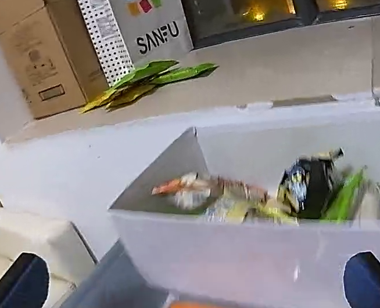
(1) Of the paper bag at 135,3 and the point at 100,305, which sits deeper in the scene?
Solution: For the paper bag at 135,3 versus the point at 100,305, the deeper object is the paper bag at 135,3.
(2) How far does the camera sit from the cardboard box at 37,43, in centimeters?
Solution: From the lens, the cardboard box at 37,43 is about 82.9 cm away.
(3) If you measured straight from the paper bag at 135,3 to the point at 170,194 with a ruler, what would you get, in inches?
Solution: The estimated distance from the point at 170,194 to the paper bag at 135,3 is 25.9 in.
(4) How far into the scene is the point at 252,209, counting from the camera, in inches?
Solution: The z-distance from the camera to the point at 252,209 is 14.4 in.
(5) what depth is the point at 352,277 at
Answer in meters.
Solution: Relative to the camera, the point at 352,277 sits at a depth of 0.098 m.
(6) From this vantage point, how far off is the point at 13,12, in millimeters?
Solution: The distance from the camera to the point at 13,12 is 799 mm.
